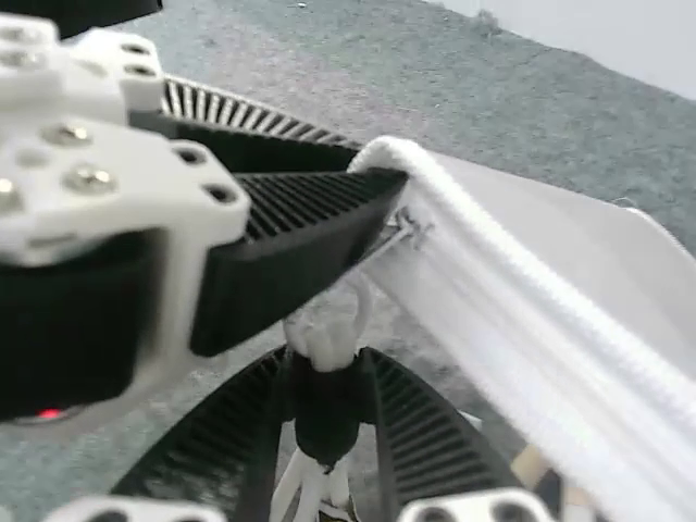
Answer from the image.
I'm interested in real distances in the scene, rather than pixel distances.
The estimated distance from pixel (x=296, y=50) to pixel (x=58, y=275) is 14.8 in.
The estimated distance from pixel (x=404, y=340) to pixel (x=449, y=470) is 5.7 in.
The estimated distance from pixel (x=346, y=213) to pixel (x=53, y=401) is 2.4 in.
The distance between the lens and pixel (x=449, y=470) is 3.3 in.
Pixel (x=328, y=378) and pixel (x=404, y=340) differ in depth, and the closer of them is pixel (x=328, y=378).
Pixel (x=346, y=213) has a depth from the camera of 4.0 in.
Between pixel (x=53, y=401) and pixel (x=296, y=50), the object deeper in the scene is pixel (x=296, y=50).
